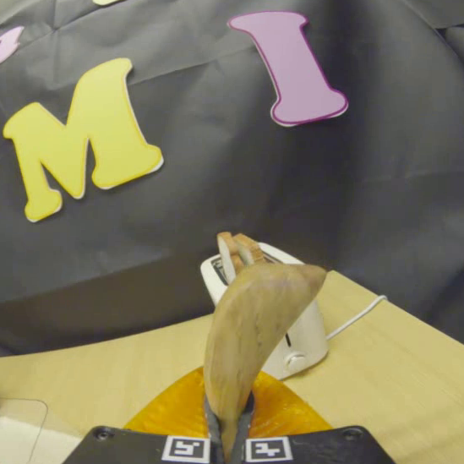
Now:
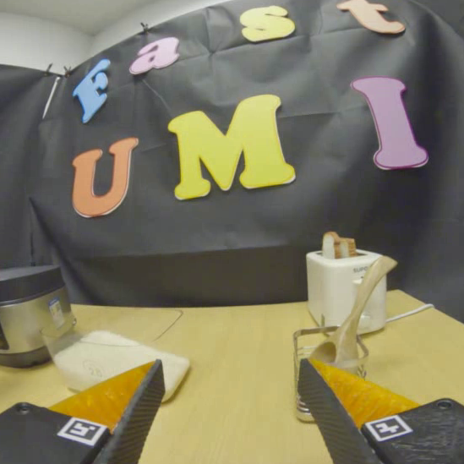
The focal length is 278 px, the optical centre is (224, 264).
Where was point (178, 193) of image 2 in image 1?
[30, 215]
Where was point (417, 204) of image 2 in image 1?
[340, 167]
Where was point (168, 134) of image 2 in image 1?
[5, 142]
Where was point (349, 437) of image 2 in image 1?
on the gripper
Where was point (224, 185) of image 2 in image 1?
[76, 192]
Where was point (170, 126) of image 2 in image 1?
[5, 130]
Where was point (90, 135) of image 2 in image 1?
out of view
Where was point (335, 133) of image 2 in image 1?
[211, 89]
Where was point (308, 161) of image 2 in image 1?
[177, 134]
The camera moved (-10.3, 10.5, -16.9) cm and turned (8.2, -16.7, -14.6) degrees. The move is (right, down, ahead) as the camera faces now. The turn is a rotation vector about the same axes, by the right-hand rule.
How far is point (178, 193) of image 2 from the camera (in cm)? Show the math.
In image 1: (30, 215)
Lens distortion: too large to triangulate
Estimated depth ~ 79.4 cm
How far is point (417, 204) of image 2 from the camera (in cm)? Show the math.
In image 1: (340, 167)
Lens distortion: too large to triangulate
Estimated depth ~ 58.0 cm
